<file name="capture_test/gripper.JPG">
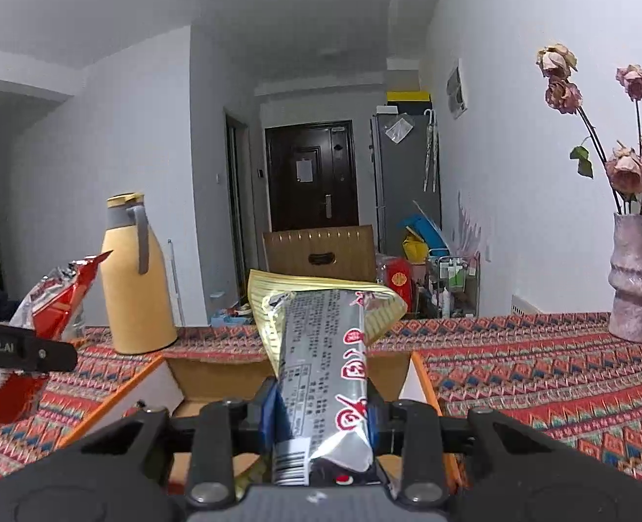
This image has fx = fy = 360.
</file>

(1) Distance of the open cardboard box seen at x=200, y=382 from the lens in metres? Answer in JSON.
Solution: {"estimate_m": 0.44}
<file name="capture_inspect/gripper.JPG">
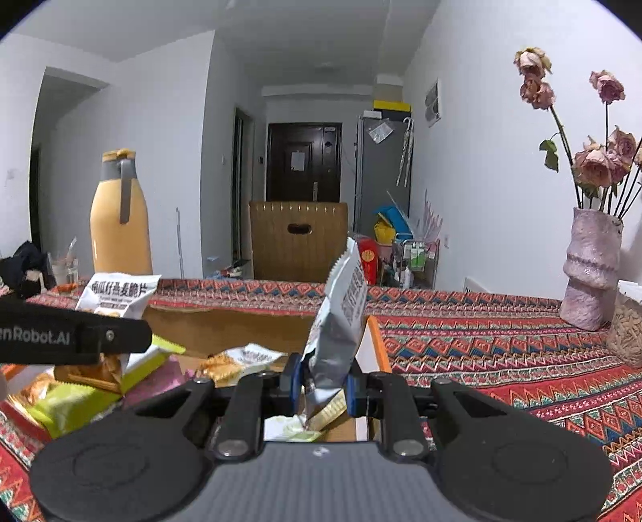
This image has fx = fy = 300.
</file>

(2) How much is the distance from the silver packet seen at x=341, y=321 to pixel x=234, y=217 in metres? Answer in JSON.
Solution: {"estimate_m": 3.72}
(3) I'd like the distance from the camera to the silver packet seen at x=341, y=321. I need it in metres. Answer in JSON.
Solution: {"estimate_m": 0.11}
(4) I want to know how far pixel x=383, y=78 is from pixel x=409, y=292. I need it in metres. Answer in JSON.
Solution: {"estimate_m": 3.65}
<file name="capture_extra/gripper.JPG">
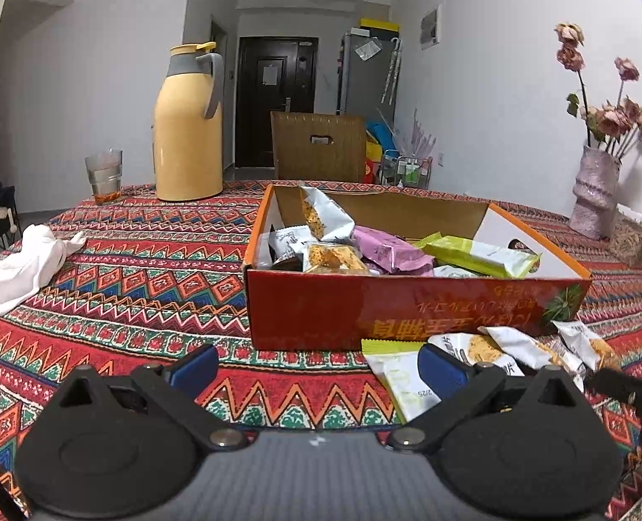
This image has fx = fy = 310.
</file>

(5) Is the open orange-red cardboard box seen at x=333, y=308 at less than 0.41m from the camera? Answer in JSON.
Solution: {"estimate": true}
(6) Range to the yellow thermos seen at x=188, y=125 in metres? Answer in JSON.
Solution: {"estimate_m": 0.49}
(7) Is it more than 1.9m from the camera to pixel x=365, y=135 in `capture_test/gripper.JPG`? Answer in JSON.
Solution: {"estimate": true}
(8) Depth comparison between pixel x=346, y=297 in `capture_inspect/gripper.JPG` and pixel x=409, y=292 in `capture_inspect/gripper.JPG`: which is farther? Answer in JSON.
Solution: {"estimate": "pixel x=409, y=292 in `capture_inspect/gripper.JPG`"}
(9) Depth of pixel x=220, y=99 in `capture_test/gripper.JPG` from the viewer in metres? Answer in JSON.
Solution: {"estimate_m": 3.31}
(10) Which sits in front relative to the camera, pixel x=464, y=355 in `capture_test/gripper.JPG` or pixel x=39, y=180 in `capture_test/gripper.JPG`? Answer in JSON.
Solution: {"estimate": "pixel x=464, y=355 in `capture_test/gripper.JPG`"}
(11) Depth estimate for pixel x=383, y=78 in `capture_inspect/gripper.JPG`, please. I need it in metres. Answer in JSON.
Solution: {"estimate_m": 3.01}
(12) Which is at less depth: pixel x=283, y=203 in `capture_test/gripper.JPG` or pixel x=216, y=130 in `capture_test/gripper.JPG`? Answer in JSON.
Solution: {"estimate": "pixel x=216, y=130 in `capture_test/gripper.JPG`"}
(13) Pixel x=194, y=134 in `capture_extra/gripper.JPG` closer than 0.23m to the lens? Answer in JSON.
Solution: {"estimate": false}
